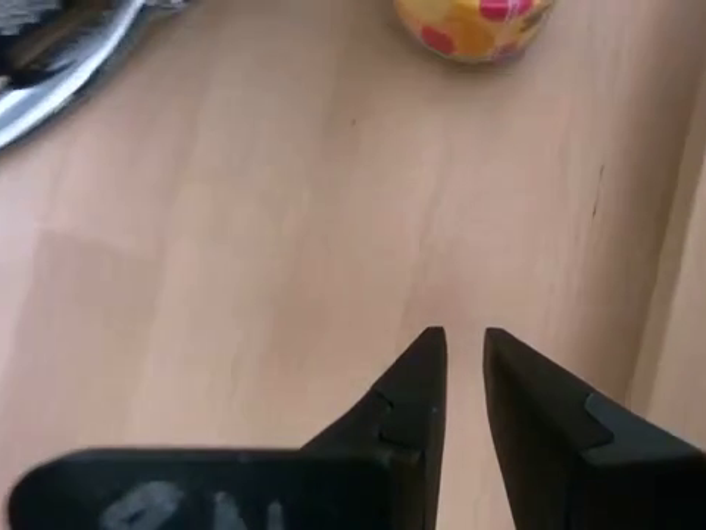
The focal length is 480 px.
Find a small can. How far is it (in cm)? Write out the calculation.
Pixel: (472, 30)
Opposite edges: (409, 31), (537, 31)
Apparent span = 537 - 409 = 128 px
Real span ≈ 4.4 cm
Depth = focal length * real span / apparent span = 480 * 4.4 / 128 = 16.5 cm
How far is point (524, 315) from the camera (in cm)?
19.1
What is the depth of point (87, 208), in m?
0.179
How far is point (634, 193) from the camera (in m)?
0.194
